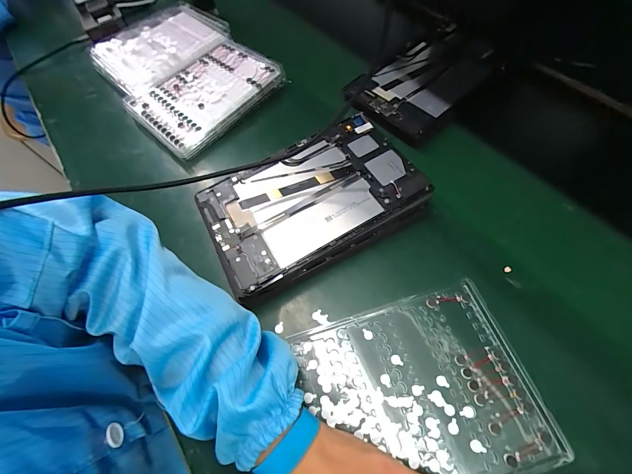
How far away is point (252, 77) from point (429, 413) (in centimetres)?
51.3

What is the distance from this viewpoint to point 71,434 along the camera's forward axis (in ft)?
0.720

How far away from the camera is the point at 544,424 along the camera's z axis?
0.269m

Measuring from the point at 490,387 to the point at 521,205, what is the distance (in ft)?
0.739

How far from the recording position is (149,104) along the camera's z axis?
1.650 ft

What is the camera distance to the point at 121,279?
247 mm

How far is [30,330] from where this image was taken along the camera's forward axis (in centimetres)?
22.0

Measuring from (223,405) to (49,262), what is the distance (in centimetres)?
15.4

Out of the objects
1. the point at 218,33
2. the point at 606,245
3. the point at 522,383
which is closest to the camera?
the point at 522,383

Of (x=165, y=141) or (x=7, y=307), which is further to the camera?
(x=165, y=141)

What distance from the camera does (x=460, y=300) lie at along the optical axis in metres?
0.328

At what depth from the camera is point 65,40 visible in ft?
2.229

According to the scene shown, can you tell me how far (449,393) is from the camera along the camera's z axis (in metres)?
0.290

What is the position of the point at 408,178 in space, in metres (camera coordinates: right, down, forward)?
(0.107, -0.068, 0.359)

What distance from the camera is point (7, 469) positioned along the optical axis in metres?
0.175

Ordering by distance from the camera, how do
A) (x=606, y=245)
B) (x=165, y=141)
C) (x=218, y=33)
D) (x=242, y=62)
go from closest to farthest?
(x=606, y=245)
(x=165, y=141)
(x=242, y=62)
(x=218, y=33)

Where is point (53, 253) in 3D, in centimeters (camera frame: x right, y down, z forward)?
(-18.4, 1.1, 21.7)

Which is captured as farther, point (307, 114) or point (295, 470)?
point (307, 114)

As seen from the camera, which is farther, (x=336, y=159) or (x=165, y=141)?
(x=165, y=141)

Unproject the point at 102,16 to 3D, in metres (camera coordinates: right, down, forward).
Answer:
(-0.451, -0.466, 0.653)

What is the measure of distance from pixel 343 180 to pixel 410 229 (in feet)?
0.316

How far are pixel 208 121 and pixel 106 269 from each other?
0.971 feet

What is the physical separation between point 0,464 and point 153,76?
0.561 meters
